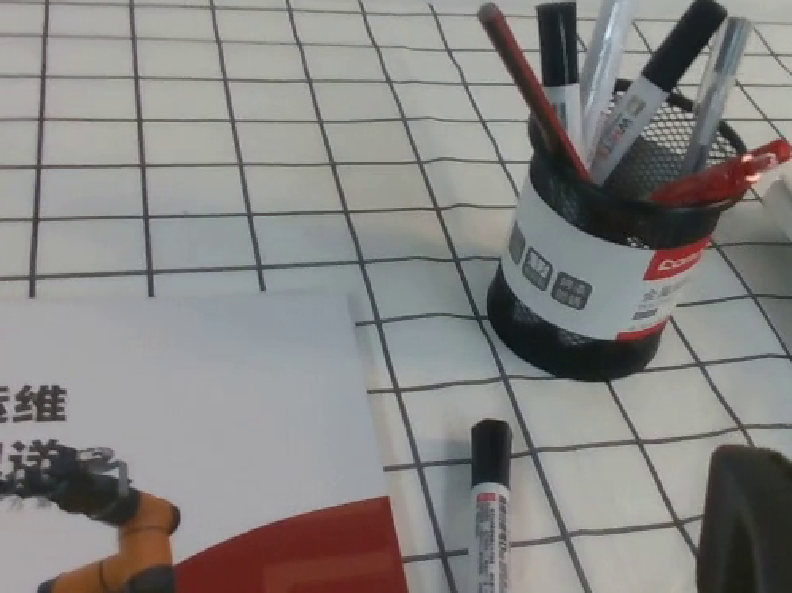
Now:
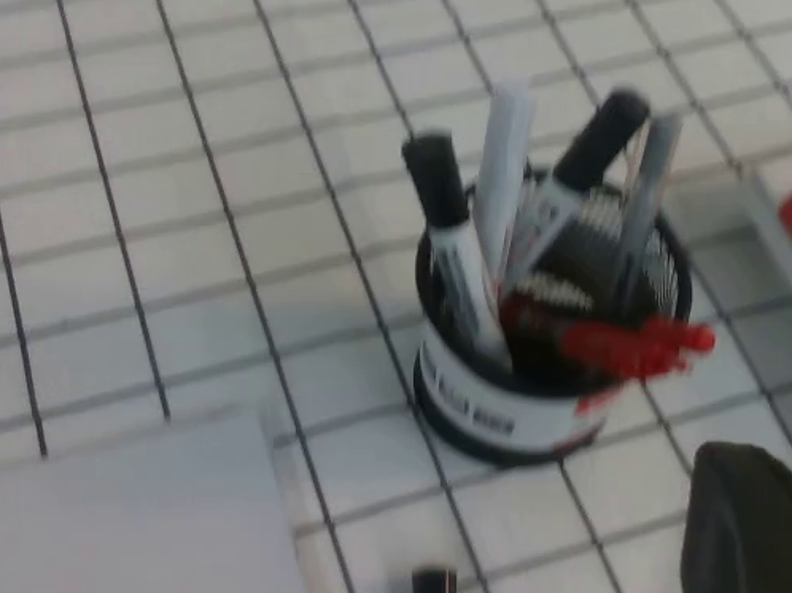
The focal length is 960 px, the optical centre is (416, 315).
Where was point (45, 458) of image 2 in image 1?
[152, 297]
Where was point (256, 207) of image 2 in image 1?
[356, 163]
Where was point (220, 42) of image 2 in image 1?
[338, 56]
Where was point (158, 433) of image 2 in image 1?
[254, 295]
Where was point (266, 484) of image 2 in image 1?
[346, 347]
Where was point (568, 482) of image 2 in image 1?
[614, 394]
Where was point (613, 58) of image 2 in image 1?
hidden
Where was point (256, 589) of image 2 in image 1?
[330, 419]
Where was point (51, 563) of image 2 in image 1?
[150, 371]
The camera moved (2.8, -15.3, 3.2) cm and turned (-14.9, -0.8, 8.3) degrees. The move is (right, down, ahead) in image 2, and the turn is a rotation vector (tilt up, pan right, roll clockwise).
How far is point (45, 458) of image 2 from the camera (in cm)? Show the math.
Same point in image 1: (152, 297)
Lens distortion: small
With the camera's turn undone = (152, 297) rotated by (14.9, 0.8, -8.3) degrees = (139, 81)
Disparity in y = 81 - 458 = -377 px
Pixels from centre = 81 - 315 = -234 px
Depth = (focal length × move down - pixels from centre × move ahead) / disparity = (960 × (-15.3) - (-234) × 3.2) / (-377) = (-14688 - (-748.8)) / (-377) = -13939.2 / (-377) = 37.0 cm
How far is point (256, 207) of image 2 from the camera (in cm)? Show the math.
Same point in image 1: (356, 163)
Lens distortion: small
With the camera's turn undone = (356, 163) rotated by (14.9, 0.8, -8.3) degrees = (323, -99)
Disparity in y = -99 - 207 = -306 px
Pixels from centre = -99 - 315 = -414 px
Depth = (focal length × move down - pixels from centre × move ahead) / disparity = (960 × (-15.3) - (-414) × 3.2) / (-306) = (-14688 - (-1324.8)) / (-306) = -13363.2 / (-306) = 43.7 cm
